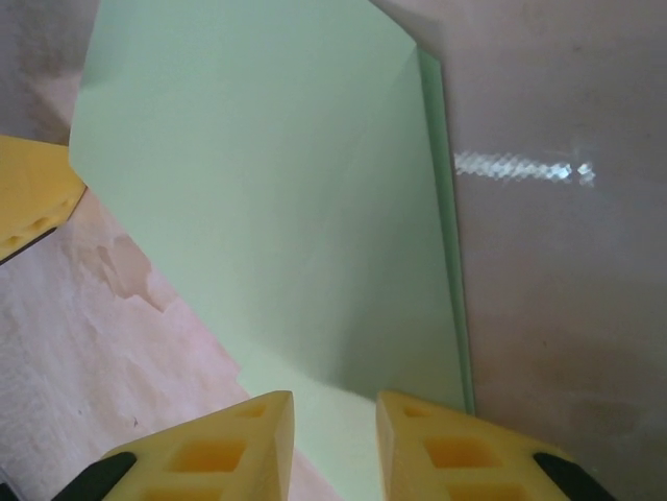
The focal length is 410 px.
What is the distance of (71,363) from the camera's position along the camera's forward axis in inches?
8.48

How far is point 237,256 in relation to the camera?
0.114 m

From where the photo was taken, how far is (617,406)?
0.221ft

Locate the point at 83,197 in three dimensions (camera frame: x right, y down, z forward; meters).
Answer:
(-0.099, -0.023, 0.162)

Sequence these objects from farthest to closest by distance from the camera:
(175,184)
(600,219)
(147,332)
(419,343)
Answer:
(147,332)
(175,184)
(419,343)
(600,219)

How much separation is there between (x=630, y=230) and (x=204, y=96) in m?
0.097

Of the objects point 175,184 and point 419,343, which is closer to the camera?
point 419,343

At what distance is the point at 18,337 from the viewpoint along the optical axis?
263 mm

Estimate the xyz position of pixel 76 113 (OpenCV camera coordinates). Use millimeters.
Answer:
(-94, -51, 147)

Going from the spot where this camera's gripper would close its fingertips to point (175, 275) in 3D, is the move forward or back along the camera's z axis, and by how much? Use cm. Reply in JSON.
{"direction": "forward", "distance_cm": 4.1}

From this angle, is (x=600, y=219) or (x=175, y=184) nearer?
(x=600, y=219)

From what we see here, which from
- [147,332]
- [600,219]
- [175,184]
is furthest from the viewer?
[147,332]

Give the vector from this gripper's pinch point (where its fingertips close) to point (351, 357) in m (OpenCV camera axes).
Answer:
(0.004, -0.011, 0.005)

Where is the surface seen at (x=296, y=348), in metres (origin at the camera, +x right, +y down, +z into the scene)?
(-0.010, 0.025, 0.109)

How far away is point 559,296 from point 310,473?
0.088 meters

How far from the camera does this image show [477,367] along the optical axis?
3.17 inches

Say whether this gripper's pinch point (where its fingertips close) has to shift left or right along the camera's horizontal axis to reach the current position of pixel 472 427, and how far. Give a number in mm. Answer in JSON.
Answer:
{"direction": "right", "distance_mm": 24}

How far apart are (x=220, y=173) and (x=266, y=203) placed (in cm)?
1.8

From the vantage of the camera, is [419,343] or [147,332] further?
[147,332]

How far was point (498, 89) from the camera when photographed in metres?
0.067

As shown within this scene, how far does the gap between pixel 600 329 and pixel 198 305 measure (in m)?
0.108

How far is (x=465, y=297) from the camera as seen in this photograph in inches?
3.10

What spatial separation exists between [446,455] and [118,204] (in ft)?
0.436

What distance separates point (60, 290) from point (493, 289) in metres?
0.205

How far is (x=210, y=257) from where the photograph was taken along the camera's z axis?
122 mm

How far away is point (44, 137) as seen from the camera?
0.171m

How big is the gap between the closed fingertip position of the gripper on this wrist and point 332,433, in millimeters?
20
